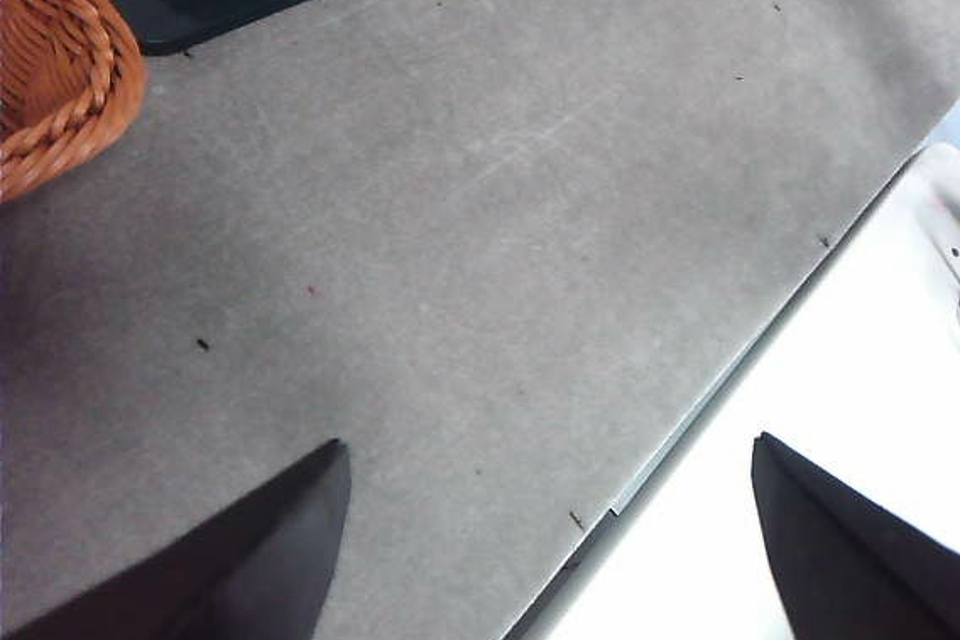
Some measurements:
**wrist cam: the wicker basket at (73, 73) above or below the jaws' center line, how far
[cm]**
4.5 up

**If the gripper moves 8.1 cm in the direction it points, is it still short of the wicker basket, or not?**
yes

**How much lateral travel brings the tool tip in line with the wicker basket? [cm]**
15.0 left

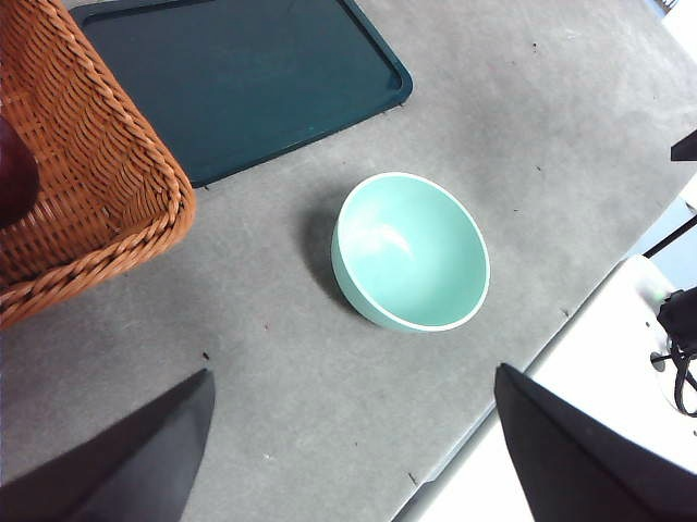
**wrist cam: the red apple above or below the jaws' center line, how far
[cm]**
2.9 up

**If the gripper moves 11 cm in the direction it points, is it still short of the brown wicker basket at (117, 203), or not?**
yes

**How much lateral travel brings the tool tip in line with the brown wicker basket? [cm]**
14.8 left

